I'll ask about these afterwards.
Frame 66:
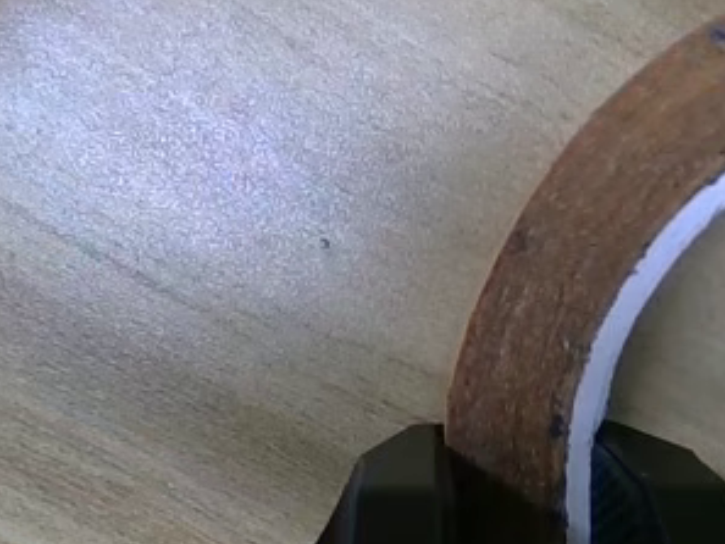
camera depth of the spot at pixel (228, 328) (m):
0.10
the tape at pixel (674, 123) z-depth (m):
0.09
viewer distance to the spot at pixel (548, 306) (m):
0.10
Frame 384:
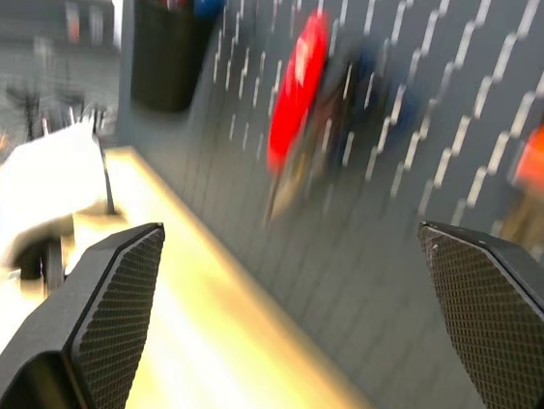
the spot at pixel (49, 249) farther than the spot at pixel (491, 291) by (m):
0.15
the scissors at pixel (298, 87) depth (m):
0.27
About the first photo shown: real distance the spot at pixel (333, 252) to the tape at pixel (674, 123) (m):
0.04
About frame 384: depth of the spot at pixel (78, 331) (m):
0.06
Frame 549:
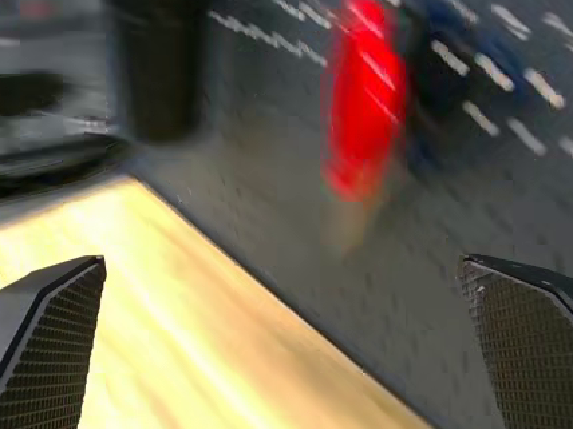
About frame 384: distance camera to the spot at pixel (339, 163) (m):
0.30
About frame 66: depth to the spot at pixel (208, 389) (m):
0.10
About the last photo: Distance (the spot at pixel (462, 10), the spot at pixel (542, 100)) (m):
0.05
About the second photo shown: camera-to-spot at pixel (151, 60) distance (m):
0.32
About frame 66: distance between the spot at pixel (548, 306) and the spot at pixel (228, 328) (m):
0.03
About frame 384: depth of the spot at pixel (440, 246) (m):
0.10
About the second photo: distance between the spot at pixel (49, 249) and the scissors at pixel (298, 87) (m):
0.19
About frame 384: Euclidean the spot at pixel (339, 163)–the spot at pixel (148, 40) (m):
0.19
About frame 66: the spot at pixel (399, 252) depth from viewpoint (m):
0.10
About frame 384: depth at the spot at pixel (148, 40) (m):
0.31
